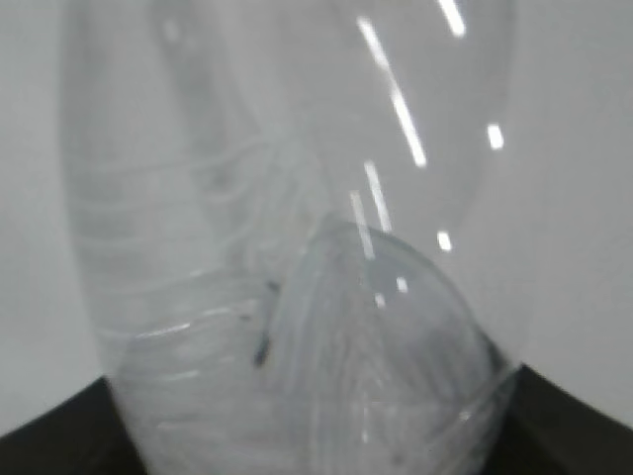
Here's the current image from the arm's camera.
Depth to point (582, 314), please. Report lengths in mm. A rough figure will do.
Approx. 307 mm.
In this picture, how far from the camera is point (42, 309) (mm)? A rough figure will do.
Approx. 372 mm.
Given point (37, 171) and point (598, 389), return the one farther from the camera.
Point (37, 171).
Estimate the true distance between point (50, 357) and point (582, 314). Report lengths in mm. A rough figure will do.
Approx. 377 mm.
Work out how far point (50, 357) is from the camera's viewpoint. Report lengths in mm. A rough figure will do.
Approx. 371 mm.
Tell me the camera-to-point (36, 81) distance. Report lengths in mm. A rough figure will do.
Approx. 385 mm.
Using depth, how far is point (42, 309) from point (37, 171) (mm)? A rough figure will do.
Approx. 106 mm.
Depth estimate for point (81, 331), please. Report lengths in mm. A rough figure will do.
Approx. 381 mm.
